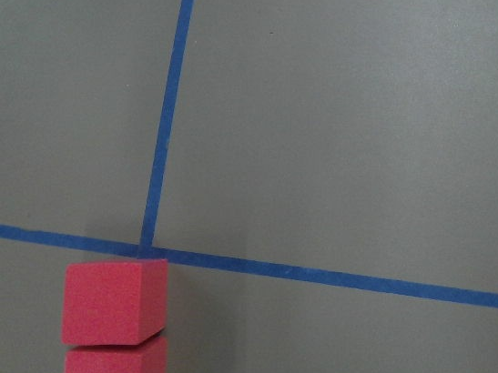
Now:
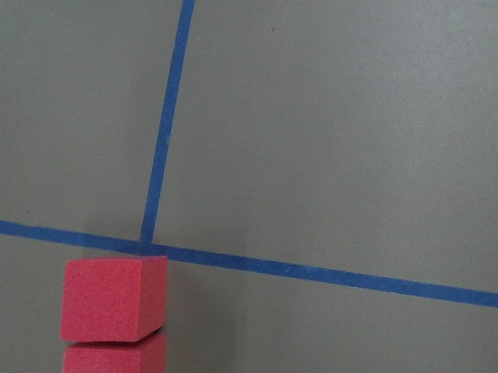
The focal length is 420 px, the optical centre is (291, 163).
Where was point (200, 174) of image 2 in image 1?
[200, 177]
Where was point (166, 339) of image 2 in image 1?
[166, 342]
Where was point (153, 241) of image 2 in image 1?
[153, 244]
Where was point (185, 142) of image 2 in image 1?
[184, 145]
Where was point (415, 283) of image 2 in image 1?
[415, 284]
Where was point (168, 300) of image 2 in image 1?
[169, 303]
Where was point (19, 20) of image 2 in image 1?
[18, 25]
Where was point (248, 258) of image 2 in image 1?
[248, 261]
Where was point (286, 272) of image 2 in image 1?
[286, 274]
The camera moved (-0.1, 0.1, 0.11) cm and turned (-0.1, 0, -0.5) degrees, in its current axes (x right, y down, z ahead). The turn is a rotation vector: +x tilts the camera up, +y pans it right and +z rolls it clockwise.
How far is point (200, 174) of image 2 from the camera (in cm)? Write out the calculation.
Match in image 1: (200, 177)
Lens distortion: small
With the camera's turn undone = (200, 177) rotated by (0.1, 0, 0.5) degrees = (200, 175)
Shift in y = 175 - 174 = 1 px, too small to triangulate
Estimated depth ≈ 32.4 cm
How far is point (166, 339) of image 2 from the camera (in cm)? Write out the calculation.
Match in image 1: (166, 342)
Lens distortion: small
With the camera's turn undone = (166, 342) rotated by (0.1, 0, 0.5) degrees = (165, 340)
Shift in x = 165 - 166 = -1 px, too small to triangulate
Estimated depth ≈ 30.5 cm
